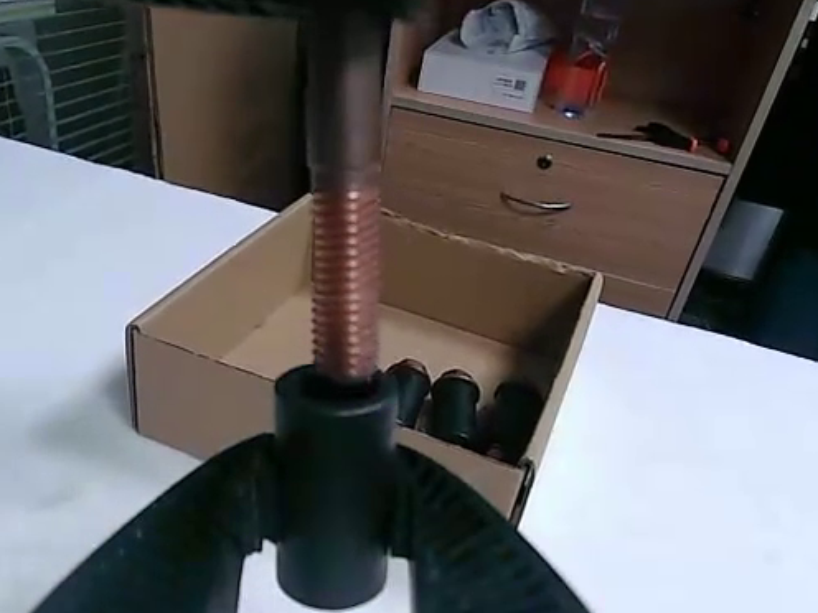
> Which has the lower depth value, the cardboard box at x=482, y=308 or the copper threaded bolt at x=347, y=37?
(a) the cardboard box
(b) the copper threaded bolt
b
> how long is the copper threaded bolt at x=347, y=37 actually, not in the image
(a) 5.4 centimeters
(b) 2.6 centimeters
a
